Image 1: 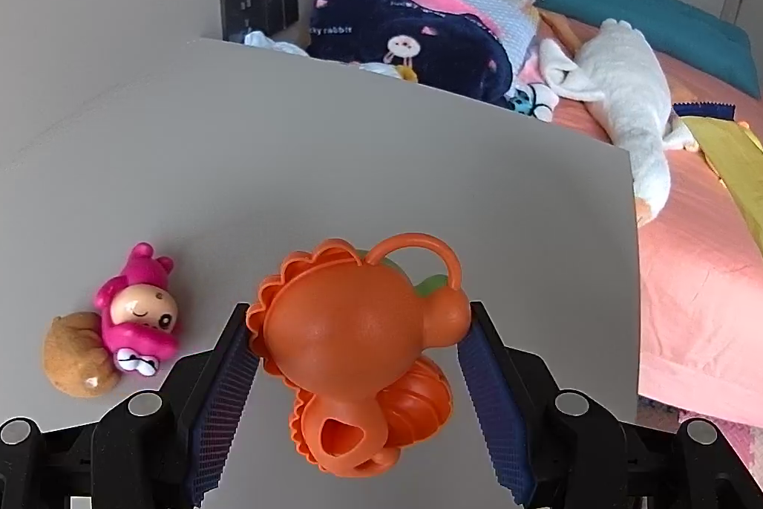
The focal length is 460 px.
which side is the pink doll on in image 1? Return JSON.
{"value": "left"}
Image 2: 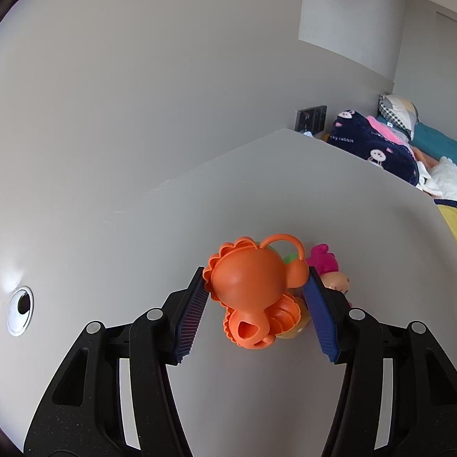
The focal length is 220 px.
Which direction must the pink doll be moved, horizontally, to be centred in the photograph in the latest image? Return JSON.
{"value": "left"}
